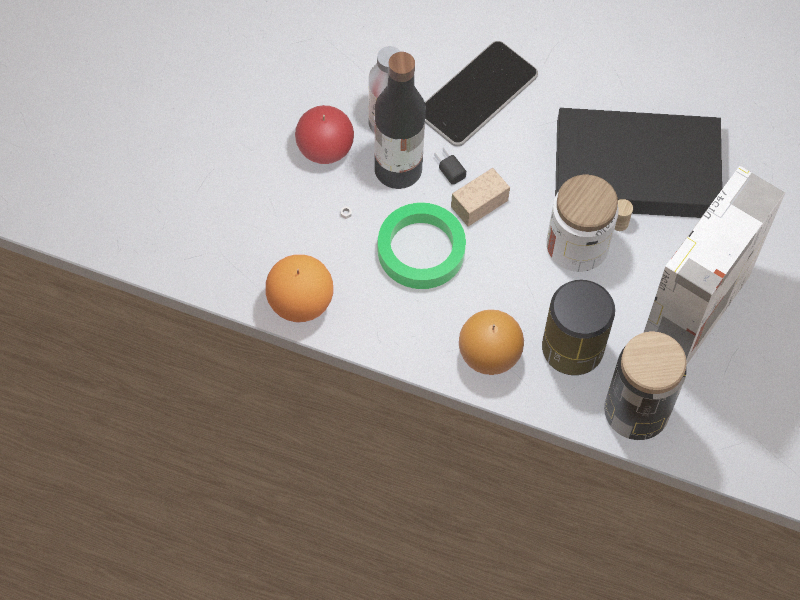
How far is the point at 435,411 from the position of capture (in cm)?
287.3

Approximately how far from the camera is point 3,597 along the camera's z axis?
272.0cm

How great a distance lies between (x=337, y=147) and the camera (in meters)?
2.14

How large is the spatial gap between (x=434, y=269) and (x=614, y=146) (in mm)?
280

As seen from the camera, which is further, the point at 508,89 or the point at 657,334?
the point at 508,89

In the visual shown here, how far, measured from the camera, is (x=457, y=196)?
2128 millimetres

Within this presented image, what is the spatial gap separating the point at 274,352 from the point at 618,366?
1083 millimetres

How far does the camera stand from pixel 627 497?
281.2 cm

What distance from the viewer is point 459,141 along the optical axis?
2.19m

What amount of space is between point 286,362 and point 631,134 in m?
0.93

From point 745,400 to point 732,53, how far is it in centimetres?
48.9

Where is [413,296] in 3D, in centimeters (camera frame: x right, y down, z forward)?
(1.6, -0.4, 210.5)

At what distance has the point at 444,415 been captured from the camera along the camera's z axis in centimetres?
287.0

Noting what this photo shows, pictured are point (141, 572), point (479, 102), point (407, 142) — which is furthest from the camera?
point (141, 572)

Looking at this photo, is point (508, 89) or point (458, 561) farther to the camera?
point (458, 561)

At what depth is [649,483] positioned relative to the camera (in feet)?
9.26

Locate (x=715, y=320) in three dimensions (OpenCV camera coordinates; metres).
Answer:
(0.372, 0.024, 2.068)
